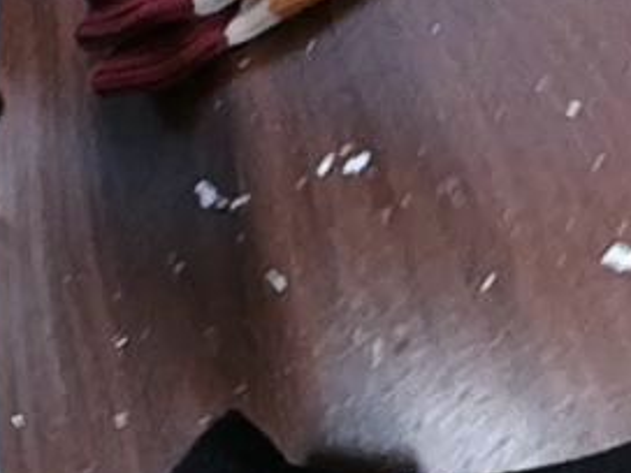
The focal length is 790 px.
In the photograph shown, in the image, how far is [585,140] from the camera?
10.3 centimetres

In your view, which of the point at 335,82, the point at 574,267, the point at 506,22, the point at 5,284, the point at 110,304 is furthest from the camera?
the point at 5,284

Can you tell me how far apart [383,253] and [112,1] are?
104mm

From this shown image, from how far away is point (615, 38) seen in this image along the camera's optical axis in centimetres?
10.5

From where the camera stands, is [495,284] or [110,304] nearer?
[495,284]

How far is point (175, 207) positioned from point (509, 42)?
0.077 meters

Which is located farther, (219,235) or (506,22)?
(219,235)

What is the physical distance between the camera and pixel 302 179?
13.8 centimetres

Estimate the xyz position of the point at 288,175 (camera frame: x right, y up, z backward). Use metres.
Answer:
(-0.005, 0.011, -0.141)

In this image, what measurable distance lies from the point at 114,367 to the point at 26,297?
51 mm

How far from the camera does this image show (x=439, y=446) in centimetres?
10.2

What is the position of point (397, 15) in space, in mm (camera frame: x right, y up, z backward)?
(14, 40, -136)

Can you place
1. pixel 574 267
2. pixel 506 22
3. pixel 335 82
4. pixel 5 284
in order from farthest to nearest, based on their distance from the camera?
pixel 5 284 > pixel 335 82 > pixel 506 22 > pixel 574 267

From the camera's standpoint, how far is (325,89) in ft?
0.466

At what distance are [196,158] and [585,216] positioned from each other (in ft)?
0.288

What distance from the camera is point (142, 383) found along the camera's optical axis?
15.0cm

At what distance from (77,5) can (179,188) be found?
110mm

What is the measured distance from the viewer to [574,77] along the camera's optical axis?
107 mm

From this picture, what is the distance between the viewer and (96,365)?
0.163 meters

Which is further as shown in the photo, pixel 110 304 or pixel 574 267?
pixel 110 304

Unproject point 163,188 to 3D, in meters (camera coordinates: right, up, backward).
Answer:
(-0.032, 0.010, -0.167)

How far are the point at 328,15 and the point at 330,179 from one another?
0.121 ft

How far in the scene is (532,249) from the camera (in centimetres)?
10.3
